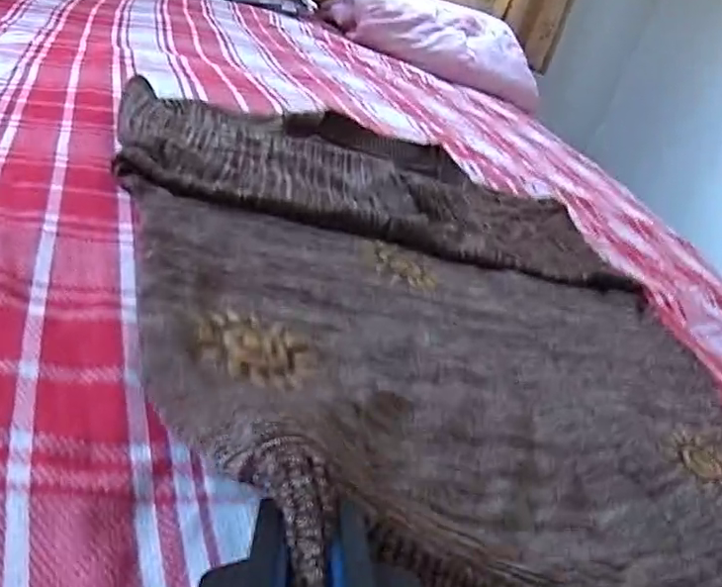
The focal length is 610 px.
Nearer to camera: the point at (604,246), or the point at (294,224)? The point at (294,224) is closer.
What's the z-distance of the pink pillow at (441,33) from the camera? Somewhere near 1.526 m.
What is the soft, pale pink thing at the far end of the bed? A pillow
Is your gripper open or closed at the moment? Mostly closed, pinching fabric
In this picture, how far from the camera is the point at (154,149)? 0.364 m or so.
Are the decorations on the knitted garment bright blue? No, the decorations on the knitted garment are yellowish-gold.
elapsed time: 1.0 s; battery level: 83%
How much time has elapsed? 1.0 s
